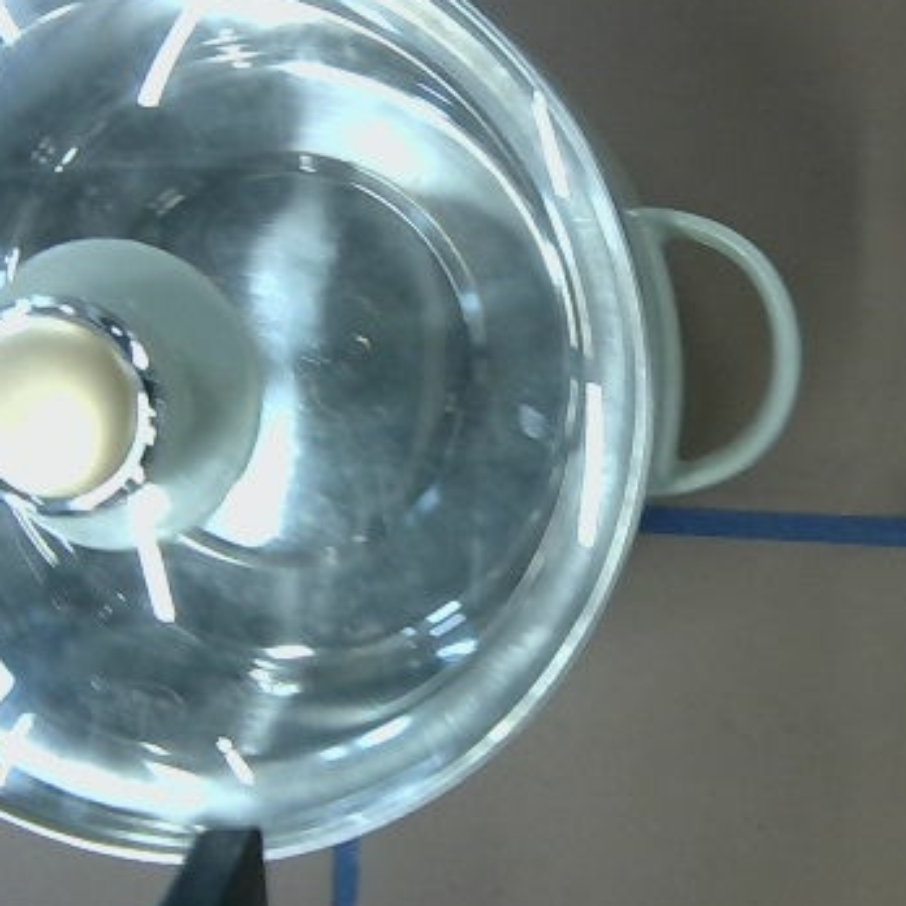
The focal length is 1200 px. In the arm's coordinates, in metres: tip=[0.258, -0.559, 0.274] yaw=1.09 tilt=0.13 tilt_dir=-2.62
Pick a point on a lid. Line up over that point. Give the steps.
Lid: pixel (183, 399)
Where the gripper would land: (655, 546)
Offset right in the image ≈ -0.098 m
Offset up in the image ≈ 0.058 m
Image right, in the arm's axes = (cos(yaw), sin(yaw)) = (cos(1.09), sin(1.09)) = (0.462, 0.887)
Image up, in the arm's axes = (-sin(yaw), cos(yaw)) = (-0.887, 0.462)
Move = offset right × image right + offset up × image up = -0.098 × (0.462, 0.887) + 0.058 × (-0.887, 0.462) = (-0.097, -0.060) m
Goal = tip + move = (0.258, -0.559) + (-0.097, -0.060) = (0.161, -0.619) m
Length of the move = √((-0.097)² + (-0.060)²) = 0.114 m
Lined up before moving (within 0.02 m)? 0.114 ≥ 0.02, so no
